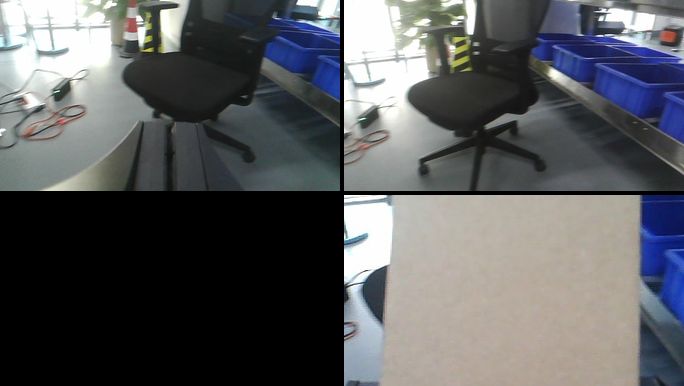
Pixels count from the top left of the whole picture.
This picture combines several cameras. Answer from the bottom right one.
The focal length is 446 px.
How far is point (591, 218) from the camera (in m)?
0.084
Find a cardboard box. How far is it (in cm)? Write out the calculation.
Position in the image: (509, 284)
Opposite edges: (387, 299), (638, 302)
Span in the image = √((638 − 387)² + (302 − 299)²) = 251 px
Physical span ≈ 4.6 cm
Distance = focal length × physical span / span in the image = 446 × 4.6 / 251 = 8.2 cm
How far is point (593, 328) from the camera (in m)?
0.081
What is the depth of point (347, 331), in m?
2.054
